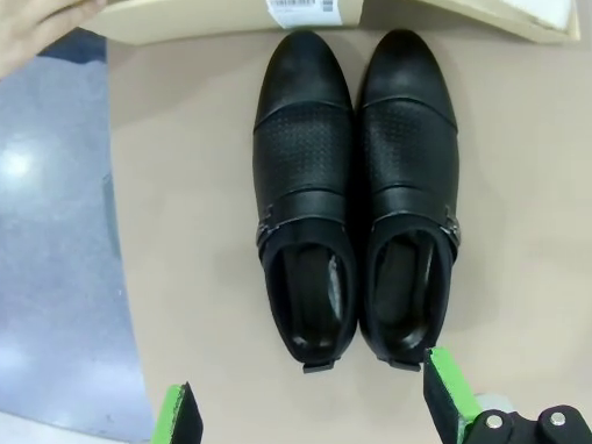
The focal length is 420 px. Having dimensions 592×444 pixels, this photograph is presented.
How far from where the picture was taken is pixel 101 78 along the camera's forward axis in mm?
1308

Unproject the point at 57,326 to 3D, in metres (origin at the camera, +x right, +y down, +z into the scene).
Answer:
(-1.001, 0.430, 1.542)

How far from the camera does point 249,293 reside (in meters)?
0.409

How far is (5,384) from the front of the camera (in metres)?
1.669

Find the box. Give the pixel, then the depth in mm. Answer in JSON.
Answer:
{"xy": [209, 8], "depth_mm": 276}

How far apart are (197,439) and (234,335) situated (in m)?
0.304

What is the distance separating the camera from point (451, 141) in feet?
1.060

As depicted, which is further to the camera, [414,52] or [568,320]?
[568,320]

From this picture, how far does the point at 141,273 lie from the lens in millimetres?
416

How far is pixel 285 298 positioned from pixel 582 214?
31.2cm

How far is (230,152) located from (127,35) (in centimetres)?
14.5

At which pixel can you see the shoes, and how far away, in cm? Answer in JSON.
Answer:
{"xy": [307, 200], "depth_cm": 29.6}

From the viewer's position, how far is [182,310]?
0.420 metres

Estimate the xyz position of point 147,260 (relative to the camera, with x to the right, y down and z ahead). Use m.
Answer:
(-0.152, 0.039, 0.412)

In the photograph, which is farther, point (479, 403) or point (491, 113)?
point (491, 113)

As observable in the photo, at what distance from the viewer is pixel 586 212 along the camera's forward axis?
362mm

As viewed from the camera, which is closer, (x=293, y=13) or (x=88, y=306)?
(x=293, y=13)

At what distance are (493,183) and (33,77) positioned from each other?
1601 mm

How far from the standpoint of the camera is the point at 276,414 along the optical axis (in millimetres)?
435
